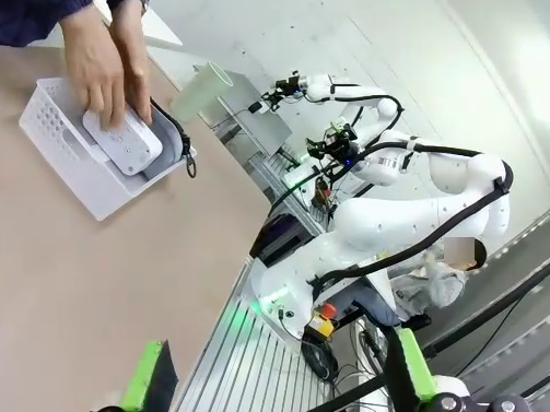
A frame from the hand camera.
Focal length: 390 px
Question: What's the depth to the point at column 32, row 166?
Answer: The camera is separated from the point at column 32, row 166 by 18.0 inches.

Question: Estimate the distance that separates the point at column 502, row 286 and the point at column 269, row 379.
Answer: A straight line from the point at column 502, row 286 to the point at column 269, row 379 would be 144.6 inches long.

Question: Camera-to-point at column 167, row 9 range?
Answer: The z-distance from the camera to the point at column 167, row 9 is 147.7 inches.

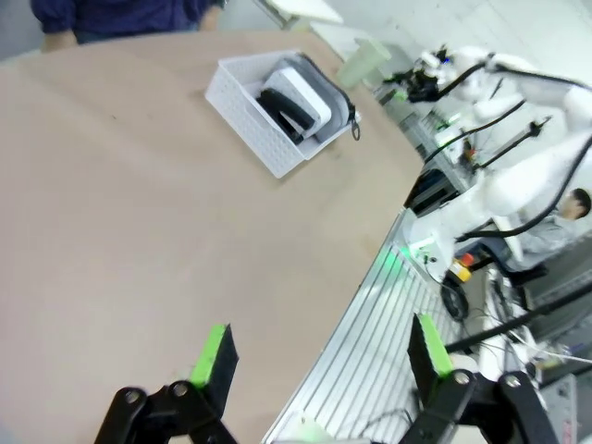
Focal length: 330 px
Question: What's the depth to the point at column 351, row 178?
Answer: The camera is separated from the point at column 351, row 178 by 27.7 inches.

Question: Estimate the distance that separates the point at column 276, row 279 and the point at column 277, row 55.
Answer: A straight line from the point at column 276, row 279 to the point at column 277, row 55 would be 17.5 inches long.

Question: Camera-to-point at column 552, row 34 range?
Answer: The z-distance from the camera to the point at column 552, row 34 is 93.6 inches.

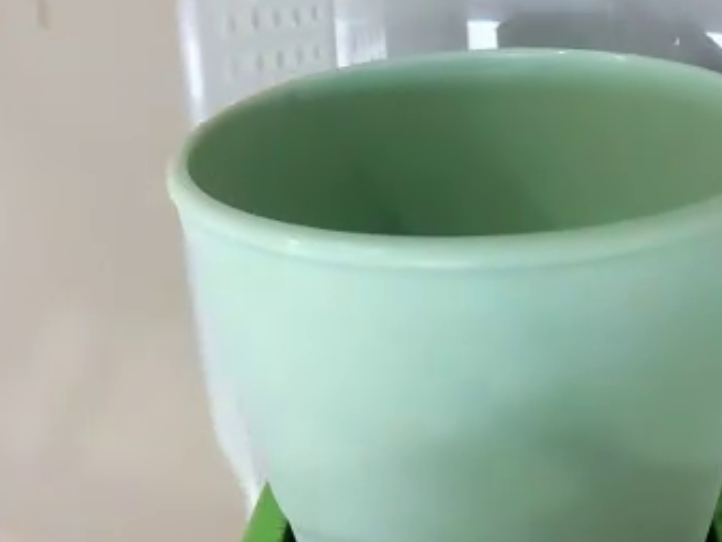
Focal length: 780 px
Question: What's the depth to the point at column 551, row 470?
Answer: The camera is separated from the point at column 551, row 470 by 3.0 inches.

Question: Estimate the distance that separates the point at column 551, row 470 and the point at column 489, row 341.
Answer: A straight line from the point at column 551, row 470 to the point at column 489, row 341 would be 0.7 inches long.

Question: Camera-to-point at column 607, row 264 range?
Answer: The z-distance from the camera to the point at column 607, row 264 is 2.5 inches.

